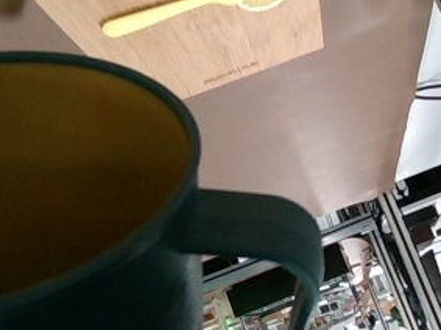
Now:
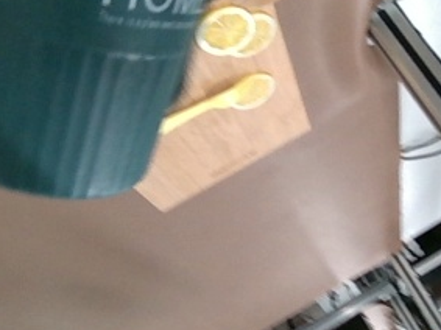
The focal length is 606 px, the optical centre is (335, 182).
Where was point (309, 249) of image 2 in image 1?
[297, 175]
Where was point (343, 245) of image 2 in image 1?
[334, 176]
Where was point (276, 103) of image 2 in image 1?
[290, 10]
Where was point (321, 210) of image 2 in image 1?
[318, 138]
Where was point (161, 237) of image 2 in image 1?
hidden
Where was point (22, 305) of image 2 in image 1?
out of view
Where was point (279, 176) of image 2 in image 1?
[280, 94]
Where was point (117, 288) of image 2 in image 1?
hidden
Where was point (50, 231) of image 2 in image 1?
hidden
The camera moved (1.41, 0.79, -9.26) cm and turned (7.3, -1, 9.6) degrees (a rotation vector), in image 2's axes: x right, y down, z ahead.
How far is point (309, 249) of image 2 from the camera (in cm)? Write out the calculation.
Same point in image 1: (297, 175)
Lens distortion: small
Corrected for the turn = (297, 175) rotated by (-7.3, 1, -9.6) degrees = (313, 258)
Disparity in y = 258 - 249 = 9 px, too small to triangulate
Depth: about 138.9 cm
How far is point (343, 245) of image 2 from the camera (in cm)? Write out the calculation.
Same point in image 1: (334, 176)
Lens distortion: small
Corrected for the turn = (334, 176) rotated by (-7.3, 1, -9.6) degrees = (350, 253)
Disparity in y = 253 - 245 = 8 px, too small to triangulate
Depth: about 150.1 cm
